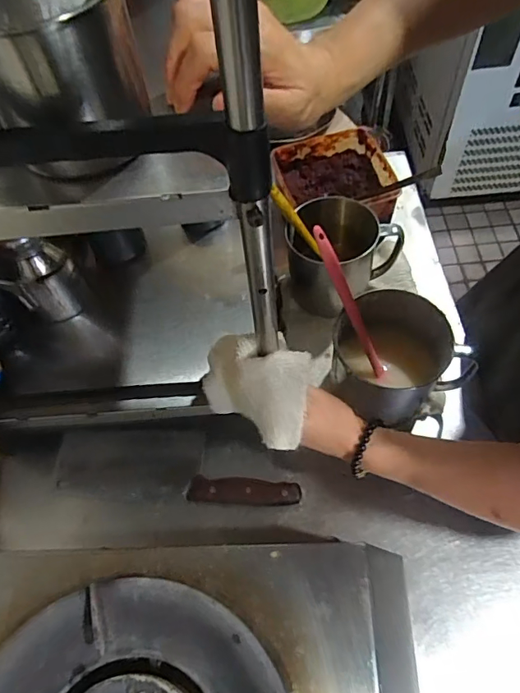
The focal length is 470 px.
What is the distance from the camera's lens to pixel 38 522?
521mm

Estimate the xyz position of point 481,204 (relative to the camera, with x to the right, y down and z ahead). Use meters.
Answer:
(0.761, -0.482, 1.640)

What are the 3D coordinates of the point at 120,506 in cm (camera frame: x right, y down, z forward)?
(-16.2, 18.8, 54.3)

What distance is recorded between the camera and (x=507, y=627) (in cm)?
44.4

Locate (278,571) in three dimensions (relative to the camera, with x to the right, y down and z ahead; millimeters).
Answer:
(15, 181, 366)

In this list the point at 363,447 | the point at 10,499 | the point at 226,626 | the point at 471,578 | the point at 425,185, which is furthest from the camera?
the point at 425,185

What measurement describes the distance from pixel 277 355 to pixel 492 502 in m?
0.205

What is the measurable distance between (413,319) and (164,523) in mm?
348

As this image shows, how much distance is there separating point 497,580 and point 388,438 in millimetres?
214

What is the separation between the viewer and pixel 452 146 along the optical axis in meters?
1.340

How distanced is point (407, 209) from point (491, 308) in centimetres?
22.8

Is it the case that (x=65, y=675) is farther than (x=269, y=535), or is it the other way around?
(x=269, y=535)

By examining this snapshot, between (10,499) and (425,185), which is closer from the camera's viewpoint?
(10,499)

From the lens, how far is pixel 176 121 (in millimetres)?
254

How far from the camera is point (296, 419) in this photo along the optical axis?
39.6 centimetres

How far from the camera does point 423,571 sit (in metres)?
0.470

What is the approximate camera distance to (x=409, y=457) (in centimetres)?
38.5

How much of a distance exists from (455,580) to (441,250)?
132.3 centimetres

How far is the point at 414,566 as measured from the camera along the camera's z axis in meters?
0.474

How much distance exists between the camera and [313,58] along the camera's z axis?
32.5cm

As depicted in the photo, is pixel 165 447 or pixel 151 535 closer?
pixel 151 535

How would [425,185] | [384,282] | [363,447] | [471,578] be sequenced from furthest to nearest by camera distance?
[425,185], [384,282], [471,578], [363,447]

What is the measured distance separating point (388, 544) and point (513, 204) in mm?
1504
